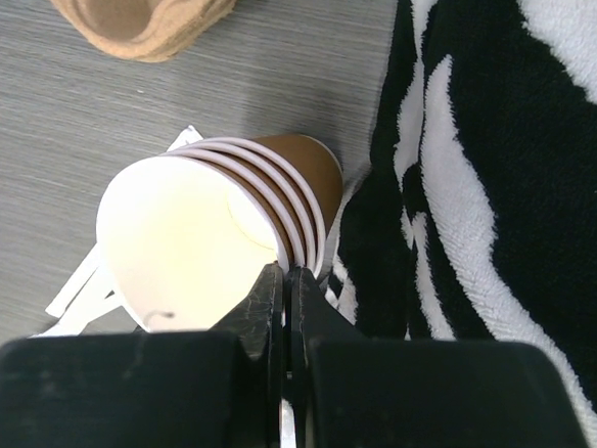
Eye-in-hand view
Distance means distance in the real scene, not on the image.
From the spot at pixel (x=378, y=204) to the spot at pixel (x=130, y=146) it is 187 millimetres.
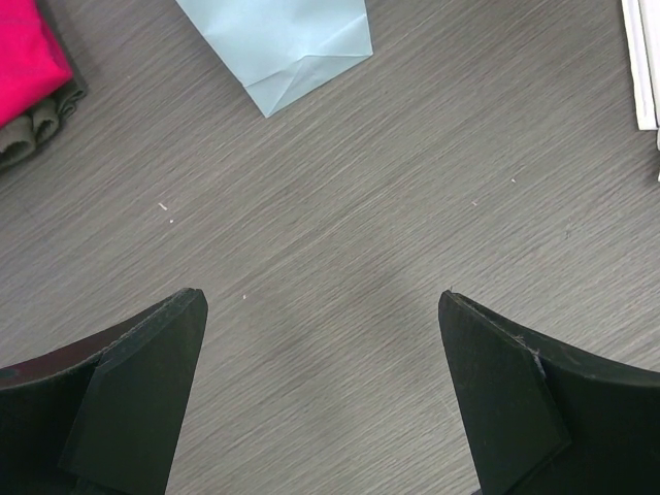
From the spot at pixel (x=339, y=217) to the spot at pixel (x=578, y=427) it is 278 millimetres.
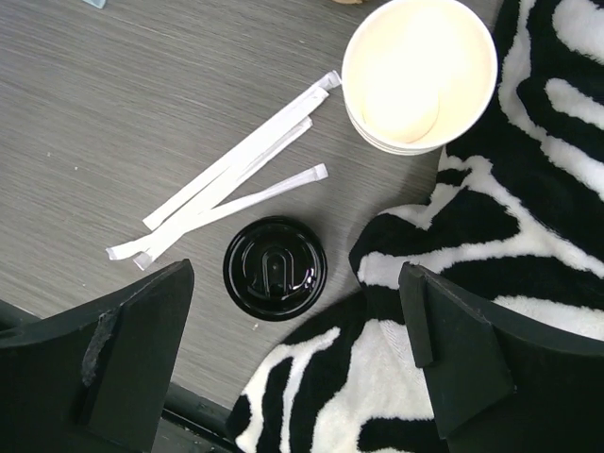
From the spot at pixel (x=148, y=190) to the spot at pixel (x=190, y=350) it is 173 millimetres.
